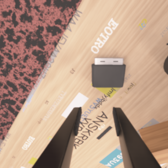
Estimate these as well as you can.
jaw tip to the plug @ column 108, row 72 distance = 1.7 in
